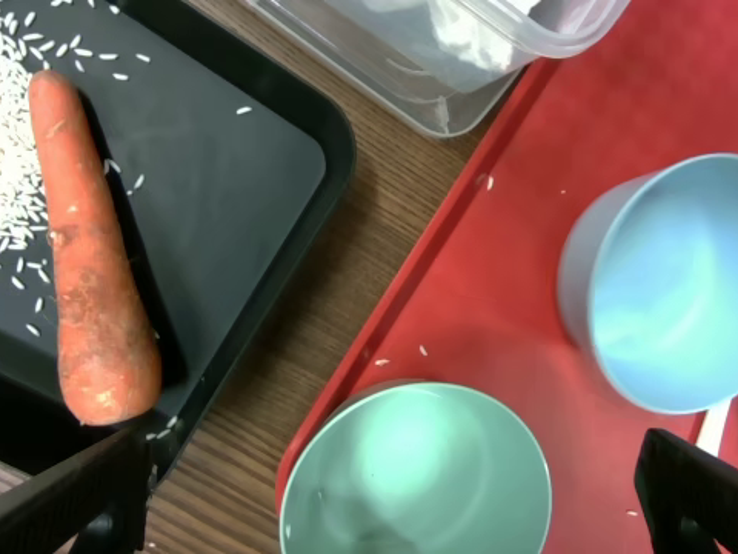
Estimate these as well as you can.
What distance separates the spot at (449, 191) from the camera? Use a full sentence.

The spot at (449, 191) lies at roughly 25.6 cm from the camera.

the spot at (20, 26) or the spot at (709, 462) nearer to camera
Use a full sentence.

Out of the spot at (20, 26) and the spot at (709, 462), closest to the camera is the spot at (709, 462).

Need depth of the spot at (326, 257) from the camera. Use a full sentence.

The estimated depth of the spot at (326, 257) from the camera is 25.0 cm.

Compute the depth of the spot at (506, 297) in camera coordinates. Use a full sentence.

Seen from the camera, the spot at (506, 297) lies at a depth of 26.0 cm.

